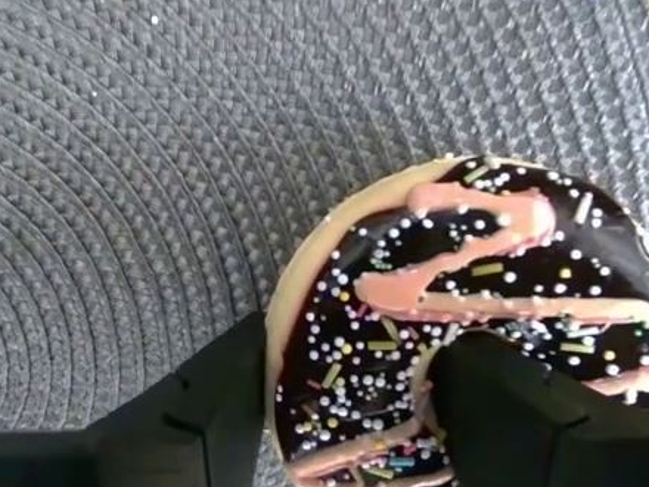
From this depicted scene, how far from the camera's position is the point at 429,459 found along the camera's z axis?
0.279 ft

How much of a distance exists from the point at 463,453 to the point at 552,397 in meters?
0.025

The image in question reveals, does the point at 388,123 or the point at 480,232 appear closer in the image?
the point at 480,232

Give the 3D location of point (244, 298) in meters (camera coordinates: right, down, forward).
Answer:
(-0.020, 0.013, 0.114)

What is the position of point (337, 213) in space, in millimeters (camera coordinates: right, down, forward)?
(2, -5, 86)

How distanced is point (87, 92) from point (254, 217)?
0.048m

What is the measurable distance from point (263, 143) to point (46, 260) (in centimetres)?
5.9

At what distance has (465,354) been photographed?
83mm

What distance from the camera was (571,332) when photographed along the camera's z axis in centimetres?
8.1

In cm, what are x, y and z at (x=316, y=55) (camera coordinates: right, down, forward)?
(-0.2, -4.3, 10.9)

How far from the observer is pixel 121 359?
0.115m

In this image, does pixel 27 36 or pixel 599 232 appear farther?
pixel 27 36

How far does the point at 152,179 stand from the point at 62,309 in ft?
0.128

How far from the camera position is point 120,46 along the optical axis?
0.107 metres

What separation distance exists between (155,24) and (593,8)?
3.90 inches

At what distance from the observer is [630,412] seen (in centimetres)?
6.3

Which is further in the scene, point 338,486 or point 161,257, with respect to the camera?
point 161,257

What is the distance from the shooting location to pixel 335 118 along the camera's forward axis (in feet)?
0.362

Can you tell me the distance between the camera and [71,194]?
10.9 centimetres

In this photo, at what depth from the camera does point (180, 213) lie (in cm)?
11.1

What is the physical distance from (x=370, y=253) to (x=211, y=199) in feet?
0.156
